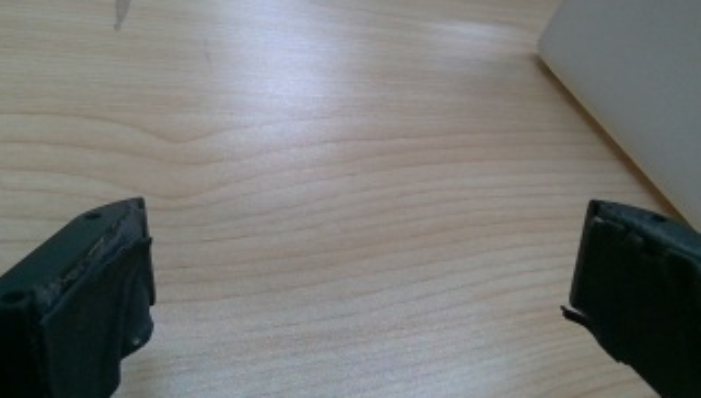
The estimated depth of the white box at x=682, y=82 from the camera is 0.199 meters.
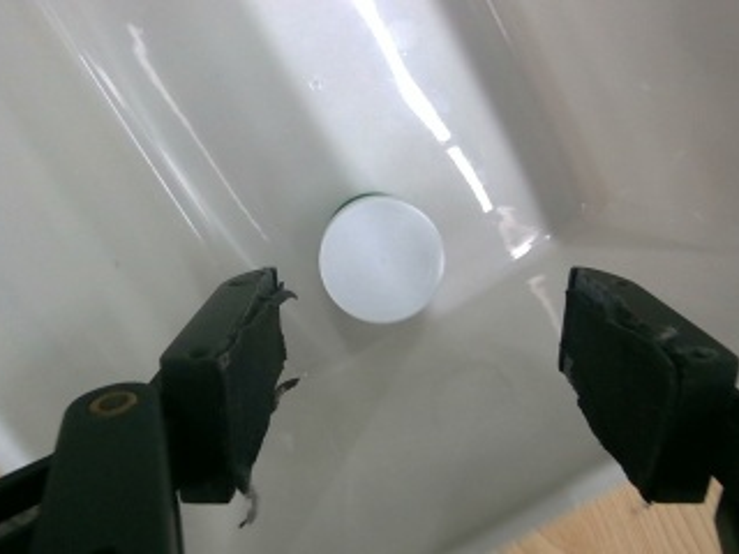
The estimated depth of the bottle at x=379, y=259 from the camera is 0.160 meters.
